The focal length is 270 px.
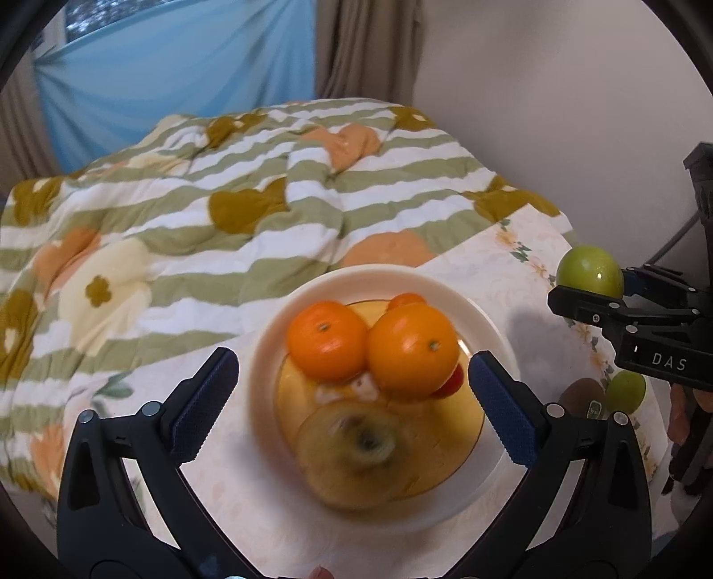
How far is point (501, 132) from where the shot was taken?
2.533ft

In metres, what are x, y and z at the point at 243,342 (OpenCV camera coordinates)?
(-0.099, 0.063, 0.225)

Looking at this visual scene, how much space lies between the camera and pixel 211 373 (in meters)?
0.084

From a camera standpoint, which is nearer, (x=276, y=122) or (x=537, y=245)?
(x=537, y=245)

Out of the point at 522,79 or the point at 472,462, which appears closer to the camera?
the point at 472,462

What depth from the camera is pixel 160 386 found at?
0.582 ft

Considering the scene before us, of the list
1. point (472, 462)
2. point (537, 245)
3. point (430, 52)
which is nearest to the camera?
point (472, 462)

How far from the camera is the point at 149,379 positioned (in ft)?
0.597

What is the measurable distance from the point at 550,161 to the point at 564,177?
0.068 metres

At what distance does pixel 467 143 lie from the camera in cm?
94.3

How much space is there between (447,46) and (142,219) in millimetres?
1198

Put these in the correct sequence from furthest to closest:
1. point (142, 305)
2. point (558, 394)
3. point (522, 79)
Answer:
point (522, 79) → point (142, 305) → point (558, 394)

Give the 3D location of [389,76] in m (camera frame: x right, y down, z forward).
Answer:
(0.167, -0.945, 1.076)

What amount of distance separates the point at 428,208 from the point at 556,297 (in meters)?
0.446

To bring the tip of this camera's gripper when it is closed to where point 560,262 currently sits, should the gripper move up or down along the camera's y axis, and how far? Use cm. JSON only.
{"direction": "up", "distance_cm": 4.2}

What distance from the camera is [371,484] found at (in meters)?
0.105

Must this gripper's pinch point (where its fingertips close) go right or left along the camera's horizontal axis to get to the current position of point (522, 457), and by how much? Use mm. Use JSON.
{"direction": "right", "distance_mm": 51}

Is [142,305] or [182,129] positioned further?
[182,129]

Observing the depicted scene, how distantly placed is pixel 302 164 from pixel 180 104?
87.7cm

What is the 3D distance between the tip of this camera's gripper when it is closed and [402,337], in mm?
31

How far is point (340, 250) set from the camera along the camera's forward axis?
50.0cm

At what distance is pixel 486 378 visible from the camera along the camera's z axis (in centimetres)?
9.1

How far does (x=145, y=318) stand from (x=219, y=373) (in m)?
0.451

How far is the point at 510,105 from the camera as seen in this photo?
2.240 ft

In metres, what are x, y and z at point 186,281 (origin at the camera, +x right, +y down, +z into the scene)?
(-0.309, 0.016, 0.439)

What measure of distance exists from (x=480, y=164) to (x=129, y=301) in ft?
3.157

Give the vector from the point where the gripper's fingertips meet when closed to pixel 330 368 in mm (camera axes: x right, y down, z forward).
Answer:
(-15, 26, 36)
